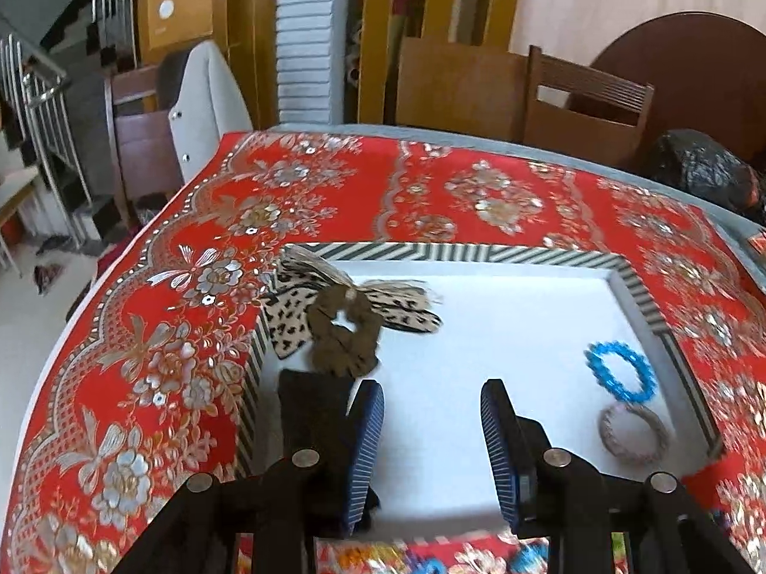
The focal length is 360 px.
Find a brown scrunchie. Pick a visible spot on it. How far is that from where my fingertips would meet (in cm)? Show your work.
Where the fingertips would meet: at (433, 391), depth ≈ 13.1 cm
Brown scrunchie: at (343, 352), depth ≈ 21.8 cm
Forward = object depth − fingertip depth = 21.8 − 13.1 = 8.7 cm
Right of the fingertips ≈ -5.6 cm
Down from the fingertips ≈ -0.1 cm
Straight-line distance = √(forward² + right² + down²) = √(8.7² + (-5.6)² + (-0.1)²) = 10.3 cm
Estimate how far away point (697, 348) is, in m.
0.31
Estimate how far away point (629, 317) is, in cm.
32.0
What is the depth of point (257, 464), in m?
0.18
